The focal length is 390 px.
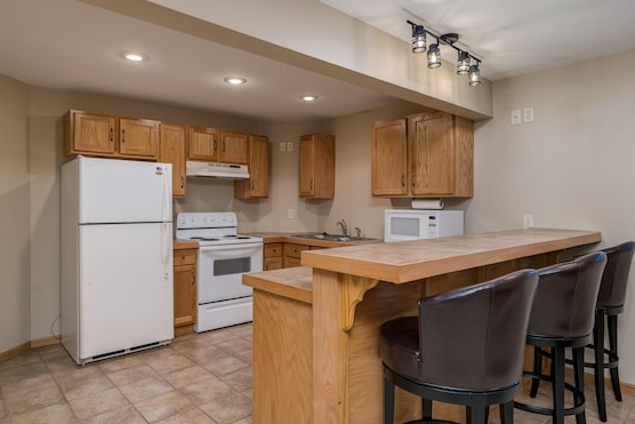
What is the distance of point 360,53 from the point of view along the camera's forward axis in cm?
223

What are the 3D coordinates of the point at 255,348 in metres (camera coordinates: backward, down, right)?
(-2.02, 0.70, -0.32)

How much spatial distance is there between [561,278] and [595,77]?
1.92 metres

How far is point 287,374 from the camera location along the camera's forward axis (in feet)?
5.98

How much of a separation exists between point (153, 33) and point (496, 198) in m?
2.94

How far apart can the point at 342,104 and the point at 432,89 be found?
1.60 m

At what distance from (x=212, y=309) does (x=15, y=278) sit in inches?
67.4

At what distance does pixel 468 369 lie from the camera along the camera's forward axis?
52.1 inches

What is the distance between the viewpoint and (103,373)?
2.96 m

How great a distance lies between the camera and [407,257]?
1.44 metres

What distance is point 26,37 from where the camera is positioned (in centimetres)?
244

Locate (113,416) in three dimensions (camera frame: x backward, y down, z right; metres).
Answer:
(-2.35, 1.23, -1.23)

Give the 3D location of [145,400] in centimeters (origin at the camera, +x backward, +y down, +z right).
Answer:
(-255, 123, -112)

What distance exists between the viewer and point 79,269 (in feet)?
10.0

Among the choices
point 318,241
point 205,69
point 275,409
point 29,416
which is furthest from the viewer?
point 318,241

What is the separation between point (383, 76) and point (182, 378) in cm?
252

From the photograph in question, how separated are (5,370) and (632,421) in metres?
4.31

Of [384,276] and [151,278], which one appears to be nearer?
[384,276]

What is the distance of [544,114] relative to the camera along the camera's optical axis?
124 inches

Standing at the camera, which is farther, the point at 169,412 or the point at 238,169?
the point at 238,169

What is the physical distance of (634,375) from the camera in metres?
2.77

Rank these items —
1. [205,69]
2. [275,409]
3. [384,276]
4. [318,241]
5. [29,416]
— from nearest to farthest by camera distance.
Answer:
[384,276], [275,409], [29,416], [205,69], [318,241]

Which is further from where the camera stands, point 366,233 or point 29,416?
point 366,233
